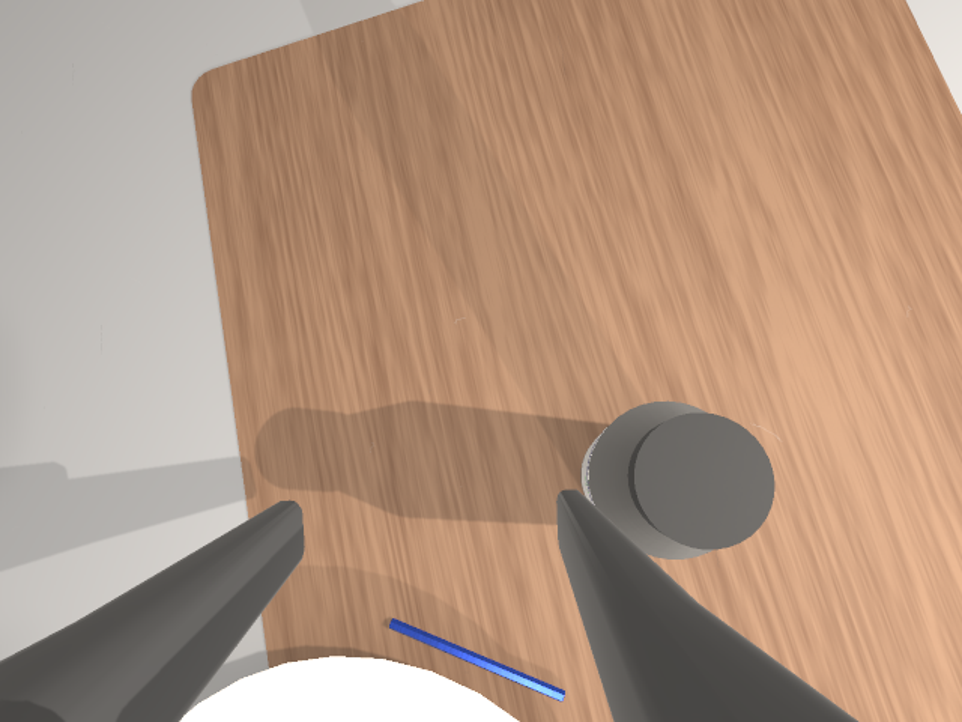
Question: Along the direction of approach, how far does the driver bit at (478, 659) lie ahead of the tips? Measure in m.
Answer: Around 0.106 m to go.

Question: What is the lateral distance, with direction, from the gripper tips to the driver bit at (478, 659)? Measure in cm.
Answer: Maybe 1.0 cm to the right.

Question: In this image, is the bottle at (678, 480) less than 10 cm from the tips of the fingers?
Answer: Yes.

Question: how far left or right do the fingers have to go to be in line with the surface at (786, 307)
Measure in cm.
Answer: It comes to 15.5 cm to the right.

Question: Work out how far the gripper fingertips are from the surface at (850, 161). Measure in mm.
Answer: That's about 272 mm.

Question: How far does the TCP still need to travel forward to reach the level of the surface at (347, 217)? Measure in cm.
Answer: Something like 17.6 cm.

